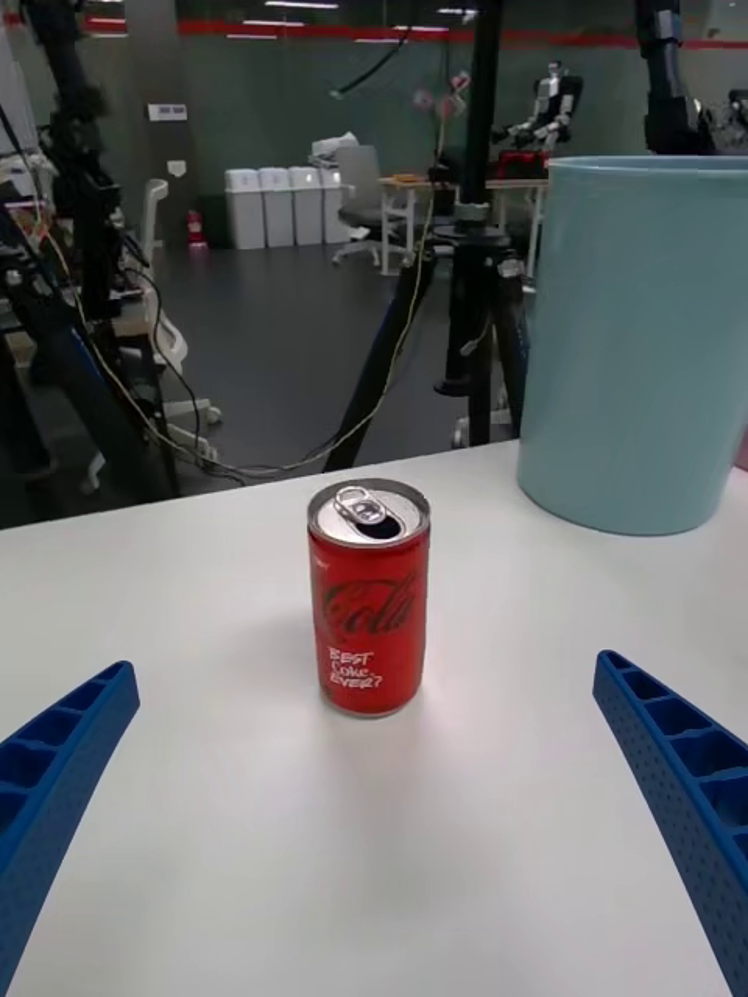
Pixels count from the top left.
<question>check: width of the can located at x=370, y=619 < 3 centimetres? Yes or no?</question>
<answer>no</answer>
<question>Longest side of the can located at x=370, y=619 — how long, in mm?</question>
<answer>110 millimetres</answer>
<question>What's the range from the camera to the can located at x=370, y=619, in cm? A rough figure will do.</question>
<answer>25 centimetres</answer>
